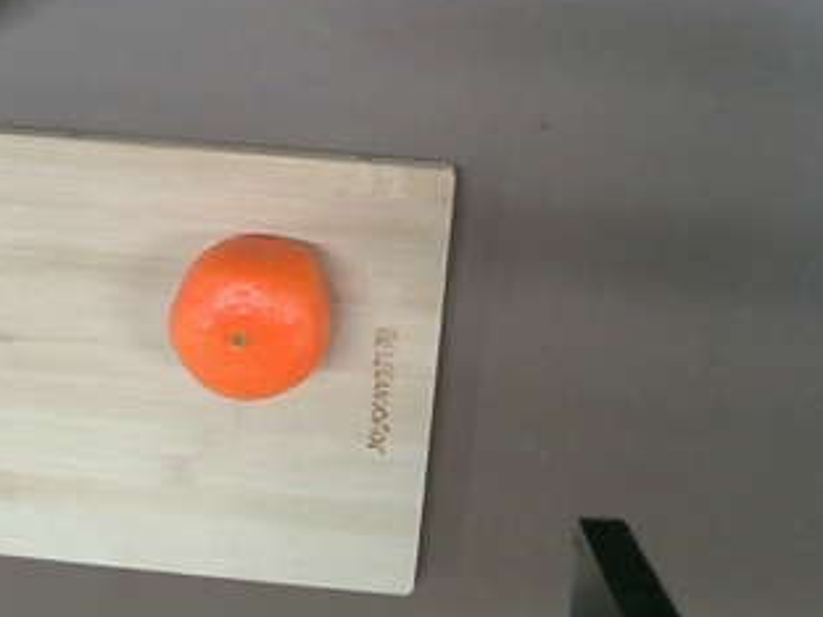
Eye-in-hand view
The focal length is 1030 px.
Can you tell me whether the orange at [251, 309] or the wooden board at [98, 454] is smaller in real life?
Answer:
The orange.
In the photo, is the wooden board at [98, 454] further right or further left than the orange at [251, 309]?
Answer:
Left.
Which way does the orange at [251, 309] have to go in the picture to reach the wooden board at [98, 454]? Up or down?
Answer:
Down.
